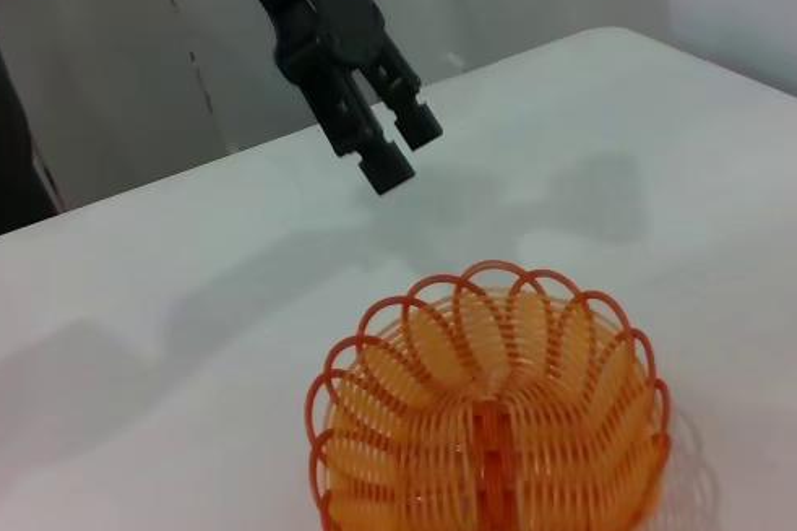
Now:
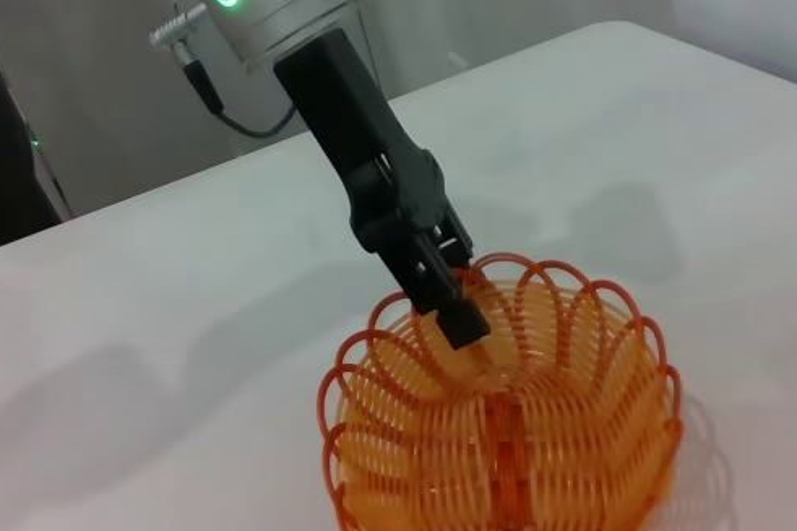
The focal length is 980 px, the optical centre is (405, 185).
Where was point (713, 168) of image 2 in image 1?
[707, 179]
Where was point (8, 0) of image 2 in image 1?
out of view
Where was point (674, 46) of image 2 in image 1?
[671, 55]
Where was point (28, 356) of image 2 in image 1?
[16, 349]
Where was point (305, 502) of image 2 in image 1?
[292, 505]
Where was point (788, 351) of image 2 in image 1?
[777, 366]
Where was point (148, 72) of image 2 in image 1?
[143, 63]
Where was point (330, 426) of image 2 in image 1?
[317, 432]
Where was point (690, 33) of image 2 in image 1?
[688, 42]
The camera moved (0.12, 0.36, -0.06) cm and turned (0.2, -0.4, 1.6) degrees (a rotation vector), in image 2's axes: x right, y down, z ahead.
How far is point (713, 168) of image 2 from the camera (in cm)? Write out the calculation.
Same point in image 1: (707, 179)
Lens distortion: small
With the camera's turn undone = (707, 179) rotated by (-0.2, 0.4, -1.6) degrees = (714, 174)
Disparity in y = 174 − 168 = 6 px, too small to triangulate
Depth ≈ 55.6 cm
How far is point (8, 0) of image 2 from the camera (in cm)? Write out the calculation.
Same point in image 1: out of view, so can't triangulate
Depth ≈ 161.0 cm
